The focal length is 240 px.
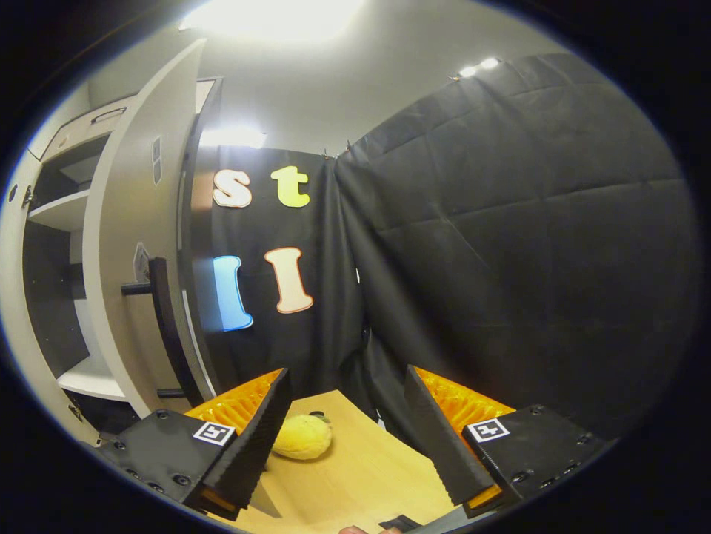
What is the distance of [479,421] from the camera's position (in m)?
0.071

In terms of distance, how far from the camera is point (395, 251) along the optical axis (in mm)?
951

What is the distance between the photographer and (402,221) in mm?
908

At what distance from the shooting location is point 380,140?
971 mm

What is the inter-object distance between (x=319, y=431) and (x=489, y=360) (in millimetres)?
579

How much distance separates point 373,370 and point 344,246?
2.382 ft

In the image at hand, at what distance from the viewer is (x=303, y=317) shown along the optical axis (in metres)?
1.042

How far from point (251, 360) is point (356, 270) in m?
0.701

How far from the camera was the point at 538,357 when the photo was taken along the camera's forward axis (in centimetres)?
47.8

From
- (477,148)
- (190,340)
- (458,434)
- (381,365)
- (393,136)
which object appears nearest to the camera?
(458,434)

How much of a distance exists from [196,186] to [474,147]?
0.775m

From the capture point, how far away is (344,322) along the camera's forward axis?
1122 millimetres

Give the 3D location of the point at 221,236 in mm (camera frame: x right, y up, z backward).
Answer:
(-561, 150, -867)

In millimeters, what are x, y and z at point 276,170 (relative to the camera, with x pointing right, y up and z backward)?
(-420, 591, -1127)

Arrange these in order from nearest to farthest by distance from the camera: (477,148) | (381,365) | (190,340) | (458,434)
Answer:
(458,434) → (190,340) → (477,148) → (381,365)

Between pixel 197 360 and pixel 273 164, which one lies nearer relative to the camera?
pixel 197 360

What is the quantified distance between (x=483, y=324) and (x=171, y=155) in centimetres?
91.5

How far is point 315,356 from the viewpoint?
3.412ft

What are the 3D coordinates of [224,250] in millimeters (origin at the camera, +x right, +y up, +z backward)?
(-543, 82, -866)

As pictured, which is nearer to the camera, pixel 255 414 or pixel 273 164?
pixel 255 414

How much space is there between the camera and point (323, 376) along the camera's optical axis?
1.041 meters

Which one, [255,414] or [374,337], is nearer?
[255,414]

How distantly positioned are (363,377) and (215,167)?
139.5cm
